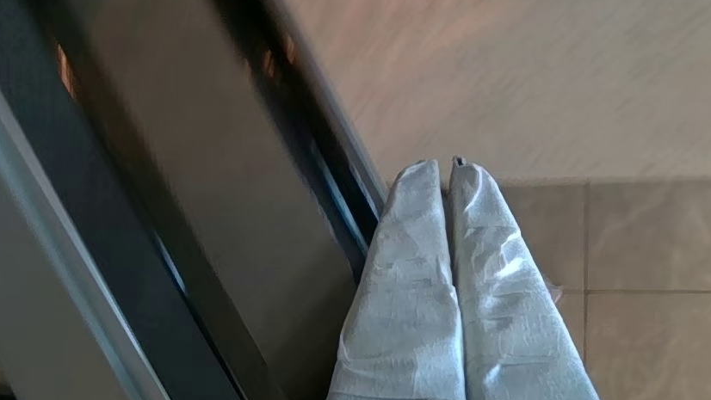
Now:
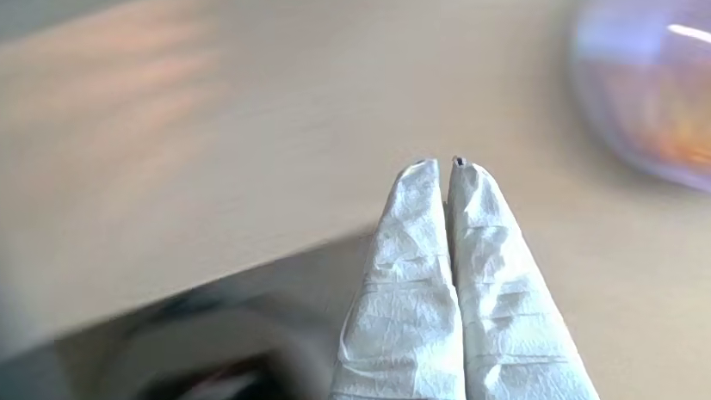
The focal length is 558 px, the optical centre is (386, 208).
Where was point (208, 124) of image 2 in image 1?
[471, 1]
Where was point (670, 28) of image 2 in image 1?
out of view
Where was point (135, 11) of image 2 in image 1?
out of view
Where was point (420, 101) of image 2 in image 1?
out of view
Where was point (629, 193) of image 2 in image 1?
out of view
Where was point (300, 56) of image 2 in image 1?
out of view
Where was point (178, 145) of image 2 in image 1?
[428, 20]
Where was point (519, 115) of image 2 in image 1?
out of view
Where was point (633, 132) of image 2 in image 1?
out of view
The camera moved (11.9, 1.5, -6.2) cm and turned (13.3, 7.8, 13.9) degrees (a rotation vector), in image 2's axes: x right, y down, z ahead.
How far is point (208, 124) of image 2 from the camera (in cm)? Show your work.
Same point in image 1: (471, 1)
Lens distortion: small
Corrected for the turn = (471, 1) rotated by (-13.3, -7.8, -13.9) degrees = (358, 134)
Parallax in x = 358 - 208 = 150 px
Pixels from centre = 358 - 386 = -28 px
Depth = (focal length · move right - pixels from centre · move ahead) / parallax = (558 · 11.9 - (-28) · (-6.2)) / 150 = (6640.2 - 173.6) / 150 = 6466.6 / 150 = 43.1 cm
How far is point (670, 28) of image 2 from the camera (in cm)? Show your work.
Same point in image 1: out of view, so can't triangulate
Estimated depth ≈ 42.7 cm
